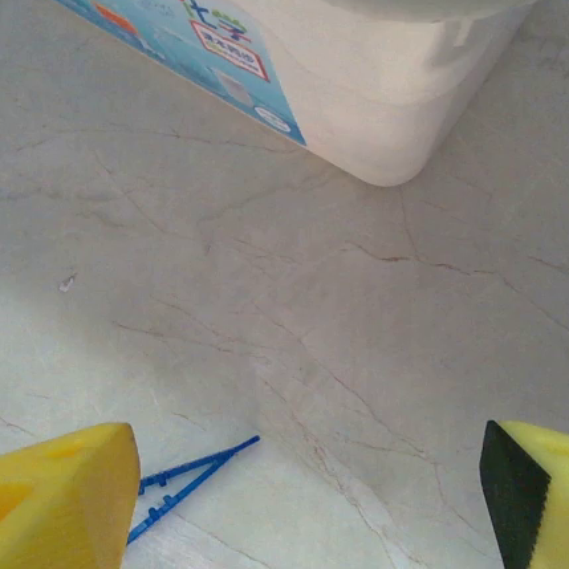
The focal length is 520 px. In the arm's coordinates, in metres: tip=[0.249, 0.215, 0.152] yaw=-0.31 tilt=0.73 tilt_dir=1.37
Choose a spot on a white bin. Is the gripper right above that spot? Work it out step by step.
White bin: at (353, 41)
Spot straight below the gripper: (340, 416)
Gap right in the picture: about 0.011 m
Gap up in the picture: about 0.087 m
Picture right, in the arm's axes = (cos(yaw), sin(yaw)) = (cos(-0.31), sin(-0.31)) = (0.952, -0.305)
Picture up, in the arm's axes = (-sin(yaw), cos(yaw)) = (0.305, 0.952)
Move = gap right * picture right + gap up * picture up = 0.011 * (0.952, -0.305) + 0.087 * (0.305, 0.952) = (0.037, 0.079) m
Goal = tip + move = (0.249, 0.215) + (0.037, 0.079) = (0.286, 0.294) m
Distance to move = sqrt(0.037^2 + 0.079^2) = 0.087 m
Lined up (within 0.02 m)? 0.087 >= 0.02, so no
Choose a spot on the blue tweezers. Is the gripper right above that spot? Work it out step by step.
Blue tweezers: at (215, 462)
Spot straight below the gripper: (340, 416)
Gap right in the picture: about -0.055 m
Gap up in the picture: about -0.020 m
Picture right, in the arm's axes = (cos(yaw), sin(yaw)) = (cos(-0.31), sin(-0.31)) = (0.952, -0.305)
Picture up, in the arm's axes = (-sin(yaw), cos(yaw)) = (0.305, 0.952)
Move = gap right * picture right + gap up * picture up = -0.055 * (0.952, -0.305) + (-0.020) * (0.305, 0.952) = (-0.058, -0.002) m
Goal = tip + move = (0.249, 0.215) + (-0.058, -0.002) = (0.191, 0.213) m
Distance to move = sqrt((-0.058)^2 + (-0.002)^2) = 0.058 m
Lined up (within 0.02 m)? 0.058 >= 0.02, so no
